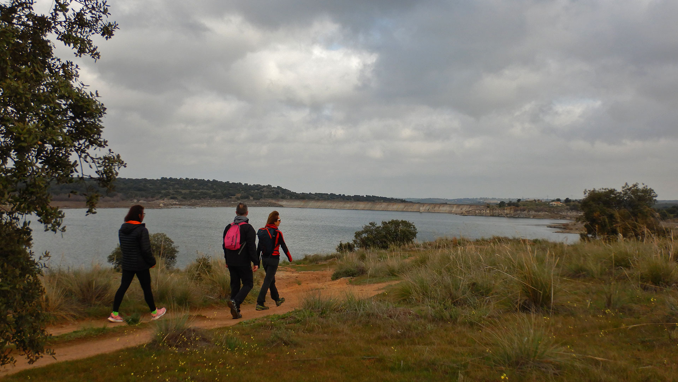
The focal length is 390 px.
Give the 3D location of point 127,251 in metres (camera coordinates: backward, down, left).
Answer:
(-6.75, 1.05, 3.67)

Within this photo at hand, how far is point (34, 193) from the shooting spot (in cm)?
294

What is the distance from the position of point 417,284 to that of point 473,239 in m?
11.9

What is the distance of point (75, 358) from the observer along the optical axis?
16.4ft

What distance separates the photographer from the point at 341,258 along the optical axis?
2091 centimetres

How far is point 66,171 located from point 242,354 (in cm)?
301

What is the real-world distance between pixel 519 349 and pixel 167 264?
1962cm

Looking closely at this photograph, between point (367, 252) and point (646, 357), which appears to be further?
point (367, 252)

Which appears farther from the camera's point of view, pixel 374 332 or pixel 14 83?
pixel 374 332

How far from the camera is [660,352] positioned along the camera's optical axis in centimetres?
446

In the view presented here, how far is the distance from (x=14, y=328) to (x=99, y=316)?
4.91 m

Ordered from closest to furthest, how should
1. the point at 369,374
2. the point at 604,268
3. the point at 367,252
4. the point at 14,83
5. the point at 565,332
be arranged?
the point at 14,83, the point at 369,374, the point at 565,332, the point at 604,268, the point at 367,252

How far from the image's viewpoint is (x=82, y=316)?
24.3ft

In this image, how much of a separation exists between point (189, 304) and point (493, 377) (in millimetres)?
6970

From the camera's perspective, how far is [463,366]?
14.0ft

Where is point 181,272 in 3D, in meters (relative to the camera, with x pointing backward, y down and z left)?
(-12.75, 2.66, 5.17)

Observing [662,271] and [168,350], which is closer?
[168,350]

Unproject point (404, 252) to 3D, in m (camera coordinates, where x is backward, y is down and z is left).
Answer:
(-20.61, 3.25, -3.49)

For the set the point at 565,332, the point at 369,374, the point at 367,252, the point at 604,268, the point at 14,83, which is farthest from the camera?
the point at 367,252

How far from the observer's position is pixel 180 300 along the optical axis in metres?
8.66

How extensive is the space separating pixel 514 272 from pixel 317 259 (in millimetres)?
17728

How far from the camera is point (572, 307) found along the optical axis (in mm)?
6570

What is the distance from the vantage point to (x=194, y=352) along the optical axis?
4926mm
